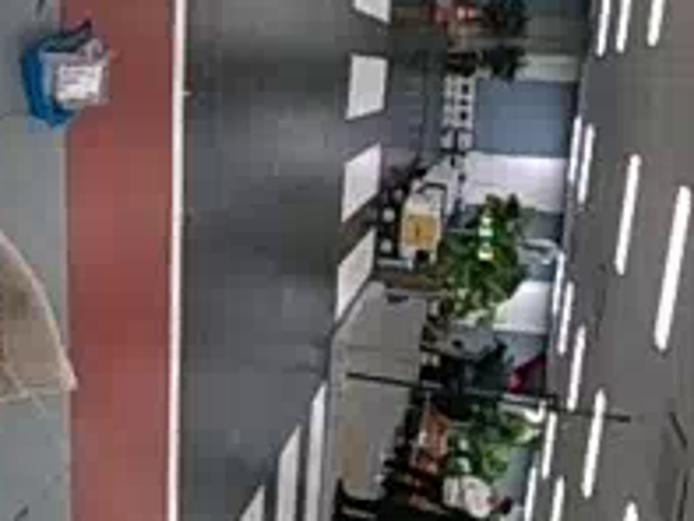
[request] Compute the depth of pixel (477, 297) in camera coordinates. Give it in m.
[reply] Approximately 9.56 m.
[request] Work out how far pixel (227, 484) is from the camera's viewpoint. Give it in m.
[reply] It's 4.41 m away.
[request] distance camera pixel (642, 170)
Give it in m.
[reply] 8.10 m or so.
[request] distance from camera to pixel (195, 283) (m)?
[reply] Looks like 3.59 m.
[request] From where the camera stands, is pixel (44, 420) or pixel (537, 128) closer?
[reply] Pixel (44, 420) is closer to the camera.
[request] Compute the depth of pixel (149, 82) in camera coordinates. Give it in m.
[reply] It's roughly 2.86 m from the lens.
